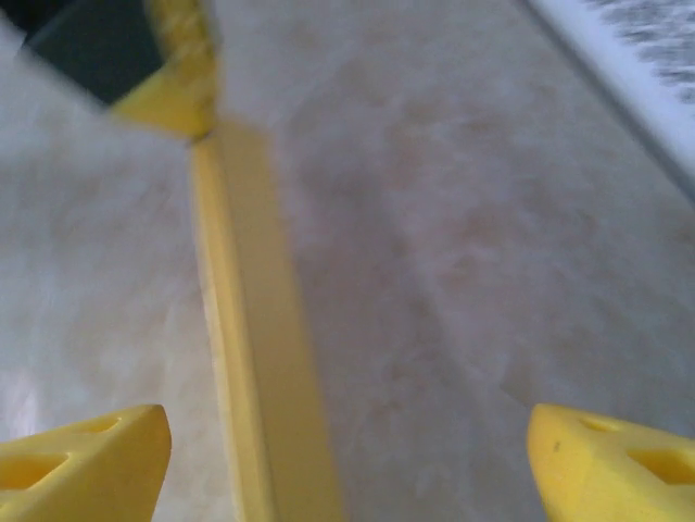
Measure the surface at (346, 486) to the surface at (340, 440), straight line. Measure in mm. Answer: Best guess: 26 mm.
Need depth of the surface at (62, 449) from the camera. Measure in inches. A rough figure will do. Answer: Around 3 in.
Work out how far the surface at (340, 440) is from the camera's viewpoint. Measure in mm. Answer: I'd say 267 mm.
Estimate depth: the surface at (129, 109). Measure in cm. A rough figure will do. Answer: I'd say 17 cm.
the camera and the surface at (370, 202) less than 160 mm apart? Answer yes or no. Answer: No
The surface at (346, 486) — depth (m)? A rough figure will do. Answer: The surface at (346, 486) sits about 0.26 m away.
